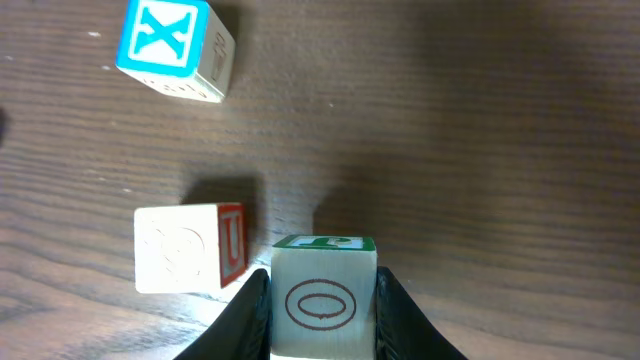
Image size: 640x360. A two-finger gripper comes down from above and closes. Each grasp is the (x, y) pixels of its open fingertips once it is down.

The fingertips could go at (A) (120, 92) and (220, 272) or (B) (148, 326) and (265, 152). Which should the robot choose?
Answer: B

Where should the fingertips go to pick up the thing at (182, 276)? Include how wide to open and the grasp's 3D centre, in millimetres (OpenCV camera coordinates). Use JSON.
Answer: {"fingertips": [[147, 155], [267, 333]], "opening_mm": 89, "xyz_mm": [-46, 26, 133]}

